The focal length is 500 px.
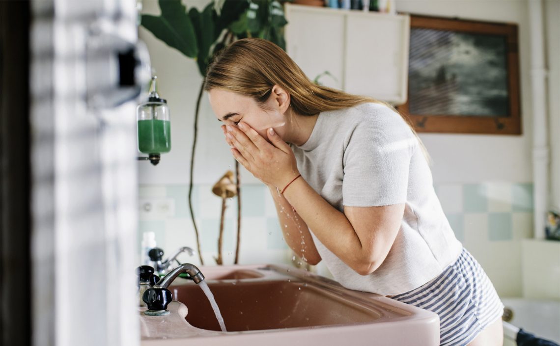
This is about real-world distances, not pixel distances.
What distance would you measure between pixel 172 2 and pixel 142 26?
0.50 feet

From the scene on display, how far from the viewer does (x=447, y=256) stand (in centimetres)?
94

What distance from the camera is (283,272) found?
4.31 feet

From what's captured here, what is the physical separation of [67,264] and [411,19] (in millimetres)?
2467

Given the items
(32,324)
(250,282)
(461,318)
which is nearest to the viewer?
(32,324)

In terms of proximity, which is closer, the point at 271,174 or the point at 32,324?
the point at 32,324

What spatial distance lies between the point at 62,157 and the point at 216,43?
198 cm

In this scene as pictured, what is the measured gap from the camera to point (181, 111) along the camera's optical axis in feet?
7.02

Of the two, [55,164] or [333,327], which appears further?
[333,327]

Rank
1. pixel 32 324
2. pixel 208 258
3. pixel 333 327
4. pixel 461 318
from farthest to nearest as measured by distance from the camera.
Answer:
pixel 208 258
pixel 461 318
pixel 333 327
pixel 32 324

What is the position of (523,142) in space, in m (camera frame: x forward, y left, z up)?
(2.61, -1.29, 0.16)

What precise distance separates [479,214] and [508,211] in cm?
18

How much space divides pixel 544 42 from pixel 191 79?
1.85 meters

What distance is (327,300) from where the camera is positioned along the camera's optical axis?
100 cm

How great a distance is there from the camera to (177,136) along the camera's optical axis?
213 centimetres

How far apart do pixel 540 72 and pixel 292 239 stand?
204 centimetres

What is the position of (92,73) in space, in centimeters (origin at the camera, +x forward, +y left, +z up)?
(22, 8, 4)

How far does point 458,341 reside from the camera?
91 centimetres

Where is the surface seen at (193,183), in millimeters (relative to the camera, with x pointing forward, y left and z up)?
(2139, 374, -45)

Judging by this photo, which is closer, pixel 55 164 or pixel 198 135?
pixel 55 164

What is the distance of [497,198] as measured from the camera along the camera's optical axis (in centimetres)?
254

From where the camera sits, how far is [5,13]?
21cm

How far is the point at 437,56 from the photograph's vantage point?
8.18 feet
